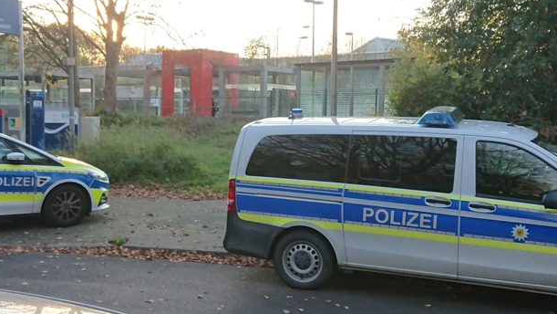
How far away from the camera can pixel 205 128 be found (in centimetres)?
2664

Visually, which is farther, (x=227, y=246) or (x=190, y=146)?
(x=190, y=146)

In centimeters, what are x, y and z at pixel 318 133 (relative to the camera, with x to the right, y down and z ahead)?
(43, -25, 625)

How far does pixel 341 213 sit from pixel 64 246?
411 cm

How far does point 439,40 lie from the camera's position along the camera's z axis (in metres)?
12.7

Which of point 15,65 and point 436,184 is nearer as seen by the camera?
point 436,184

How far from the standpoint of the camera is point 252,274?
271 inches

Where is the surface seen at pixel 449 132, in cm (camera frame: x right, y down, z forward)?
(172, -24, 581)

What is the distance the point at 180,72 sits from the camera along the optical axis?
37.6 m

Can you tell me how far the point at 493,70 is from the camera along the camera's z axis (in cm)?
1140

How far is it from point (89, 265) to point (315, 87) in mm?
27175

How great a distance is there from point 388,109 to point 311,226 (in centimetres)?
1136

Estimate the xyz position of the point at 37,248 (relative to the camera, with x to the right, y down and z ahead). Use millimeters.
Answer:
(-3273, 1246, 7824)

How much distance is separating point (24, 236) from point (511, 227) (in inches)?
260

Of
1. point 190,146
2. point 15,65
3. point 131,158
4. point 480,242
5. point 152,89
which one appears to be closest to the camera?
point 480,242

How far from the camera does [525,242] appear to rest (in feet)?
17.8

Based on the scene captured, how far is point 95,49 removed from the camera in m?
31.8

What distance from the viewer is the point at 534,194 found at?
5473 mm

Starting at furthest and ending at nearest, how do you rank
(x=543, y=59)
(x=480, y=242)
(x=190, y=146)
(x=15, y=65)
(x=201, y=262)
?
(x=15, y=65)
(x=190, y=146)
(x=543, y=59)
(x=201, y=262)
(x=480, y=242)

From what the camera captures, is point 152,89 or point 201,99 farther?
point 152,89

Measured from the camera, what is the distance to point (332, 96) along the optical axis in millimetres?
16783

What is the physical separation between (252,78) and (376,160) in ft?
111

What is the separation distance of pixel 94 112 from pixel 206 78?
9.95 metres
